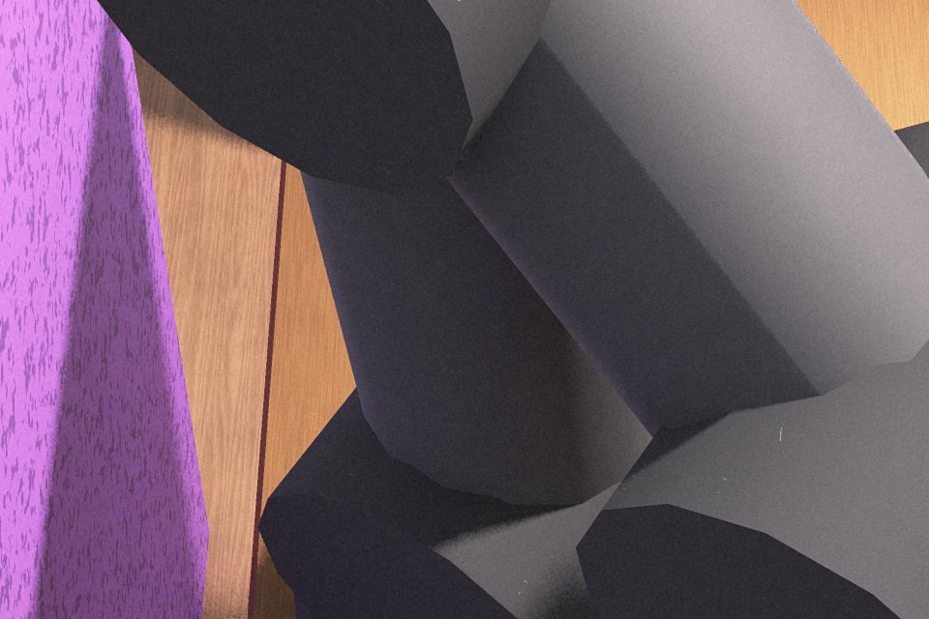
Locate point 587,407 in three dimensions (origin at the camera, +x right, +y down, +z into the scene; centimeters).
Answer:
(3.0, 2.4, 62.7)

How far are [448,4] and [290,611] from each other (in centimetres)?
35.9

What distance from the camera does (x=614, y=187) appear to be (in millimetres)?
496

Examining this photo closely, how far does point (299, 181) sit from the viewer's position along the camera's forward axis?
0.867 m

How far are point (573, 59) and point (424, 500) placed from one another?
0.187 m

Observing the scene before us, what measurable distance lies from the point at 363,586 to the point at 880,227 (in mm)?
228

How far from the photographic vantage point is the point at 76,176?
1.062m

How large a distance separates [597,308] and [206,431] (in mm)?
1189

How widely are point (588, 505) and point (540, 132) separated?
18.2 centimetres

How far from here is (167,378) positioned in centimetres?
139.9

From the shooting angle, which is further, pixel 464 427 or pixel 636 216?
pixel 464 427

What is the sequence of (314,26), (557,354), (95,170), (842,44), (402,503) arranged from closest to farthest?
(314,26) < (557,354) < (402,503) < (842,44) < (95,170)

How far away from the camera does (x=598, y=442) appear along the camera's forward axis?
641 mm

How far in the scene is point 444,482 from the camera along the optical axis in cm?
64.7

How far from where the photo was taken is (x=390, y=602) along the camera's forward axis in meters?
0.682

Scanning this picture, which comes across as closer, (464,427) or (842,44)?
(464,427)

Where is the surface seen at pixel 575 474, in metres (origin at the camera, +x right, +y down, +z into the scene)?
(0.027, 0.041, 0.644)

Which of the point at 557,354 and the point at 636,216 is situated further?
the point at 557,354

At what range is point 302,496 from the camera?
0.663m

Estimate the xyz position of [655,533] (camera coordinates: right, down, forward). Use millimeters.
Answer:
(37, 44, 510)

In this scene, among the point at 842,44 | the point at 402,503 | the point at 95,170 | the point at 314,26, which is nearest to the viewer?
the point at 314,26

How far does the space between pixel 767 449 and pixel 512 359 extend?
11.4 centimetres

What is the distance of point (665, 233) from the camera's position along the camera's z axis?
0.497 meters
